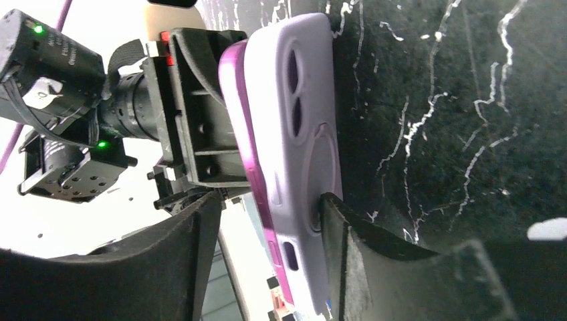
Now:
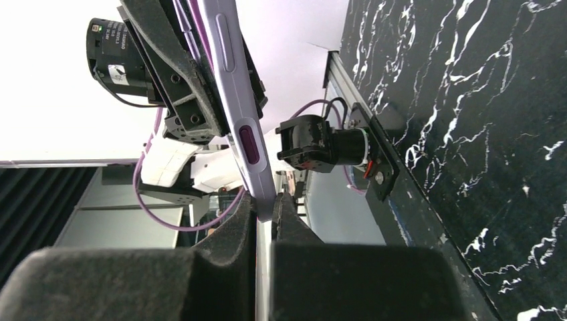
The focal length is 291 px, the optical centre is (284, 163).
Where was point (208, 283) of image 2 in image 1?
on the gripper
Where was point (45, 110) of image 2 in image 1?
out of view
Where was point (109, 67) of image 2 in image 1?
moved
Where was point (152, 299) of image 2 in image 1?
on the gripper
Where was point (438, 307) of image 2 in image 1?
on the gripper
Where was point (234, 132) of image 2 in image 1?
moved
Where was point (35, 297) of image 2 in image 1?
on the gripper
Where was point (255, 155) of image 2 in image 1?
moved
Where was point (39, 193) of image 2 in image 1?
out of view
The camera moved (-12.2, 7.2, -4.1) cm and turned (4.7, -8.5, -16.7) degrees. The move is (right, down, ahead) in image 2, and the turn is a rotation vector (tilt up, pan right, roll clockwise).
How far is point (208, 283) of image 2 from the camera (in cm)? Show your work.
In image 1: it moves with the camera, so can't triangulate
Estimated depth ≈ 4.7 cm
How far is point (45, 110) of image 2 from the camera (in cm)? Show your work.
In image 1: out of view, so can't triangulate
Estimated depth ≈ 68.5 cm
